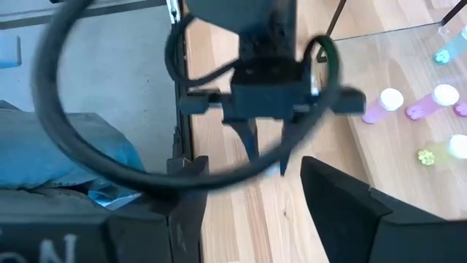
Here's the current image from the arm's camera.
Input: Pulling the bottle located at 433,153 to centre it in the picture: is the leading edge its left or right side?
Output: left
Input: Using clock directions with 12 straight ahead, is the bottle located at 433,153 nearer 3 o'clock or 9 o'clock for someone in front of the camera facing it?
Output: 9 o'clock
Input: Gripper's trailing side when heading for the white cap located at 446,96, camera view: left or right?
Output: left
